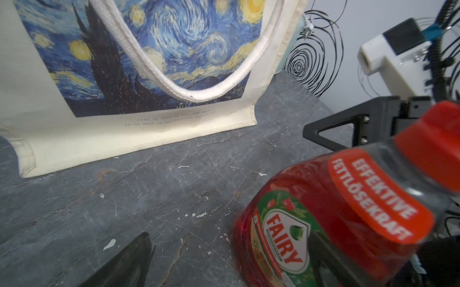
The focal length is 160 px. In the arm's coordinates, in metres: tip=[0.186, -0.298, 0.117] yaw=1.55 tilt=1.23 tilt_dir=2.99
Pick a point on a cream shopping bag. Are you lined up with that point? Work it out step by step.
Cream shopping bag: at (123, 76)
Spot straight below the gripper: (194, 265)
Offset right in the image: about -0.107 m
Offset up in the image: about 0.128 m
Image right, in the arm's axes = (cos(yaw), sin(yaw)) = (cos(1.55), sin(1.55)) = (0.021, 1.000)
Image up, in the arm's axes = (-sin(yaw), cos(yaw)) = (-1.000, 0.021)
Move = offset right * image right + offset up * image up = -0.107 * (0.021, 1.000) + 0.128 * (-1.000, 0.021) = (-0.130, -0.104) m
Goal = tip + move = (0.186, -0.298) + (-0.130, -0.104) = (0.056, -0.402) m
Length of the move = sqrt((-0.130)^2 + (-0.104)^2) = 0.166 m
Lined up (within 0.02 m)? 0.166 >= 0.02, so no
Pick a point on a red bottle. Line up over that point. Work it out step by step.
Red bottle: at (369, 194)
Spot straight below the gripper: (194, 265)
Offset right in the image: about 0.056 m
Offset up in the image: about 0.009 m
Image right, in the arm's axes = (cos(yaw), sin(yaw)) = (cos(1.55), sin(1.55)) = (0.021, 1.000)
Image up, in the arm's axes = (-sin(yaw), cos(yaw)) = (-1.000, 0.021)
Move = offset right * image right + offset up * image up = 0.056 * (0.021, 1.000) + 0.009 * (-1.000, 0.021) = (-0.008, 0.056) m
Goal = tip + move = (0.186, -0.298) + (-0.008, 0.056) = (0.178, -0.242) m
Length of the move = sqrt((-0.008)^2 + 0.056^2) = 0.057 m
Already lined up (within 0.02 m)? 0.057 >= 0.02, so no
